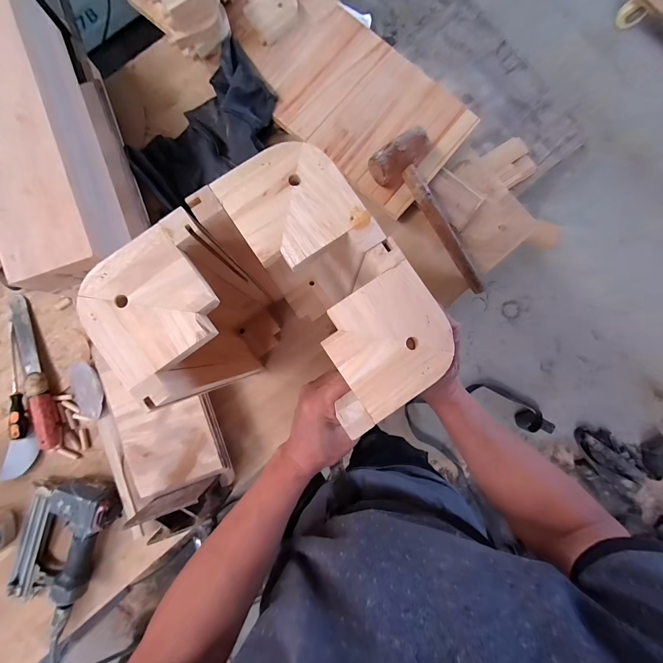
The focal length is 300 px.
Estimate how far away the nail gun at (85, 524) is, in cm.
52.9
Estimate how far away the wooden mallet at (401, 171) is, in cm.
58.9
